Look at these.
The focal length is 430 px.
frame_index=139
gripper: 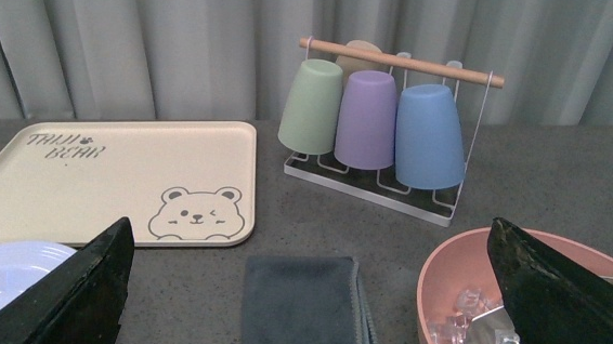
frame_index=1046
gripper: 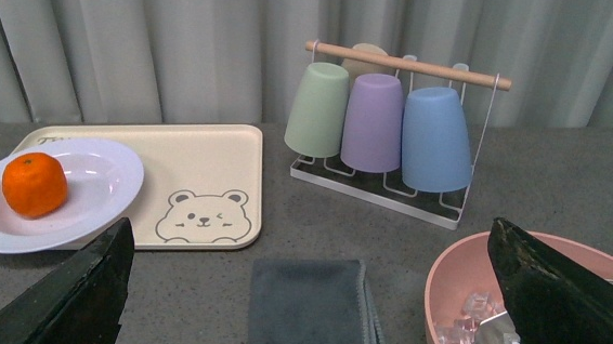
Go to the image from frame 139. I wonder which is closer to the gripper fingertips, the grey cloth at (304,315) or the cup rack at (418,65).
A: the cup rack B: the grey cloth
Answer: B
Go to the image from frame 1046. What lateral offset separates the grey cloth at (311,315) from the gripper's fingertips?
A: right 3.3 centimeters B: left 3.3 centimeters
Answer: A
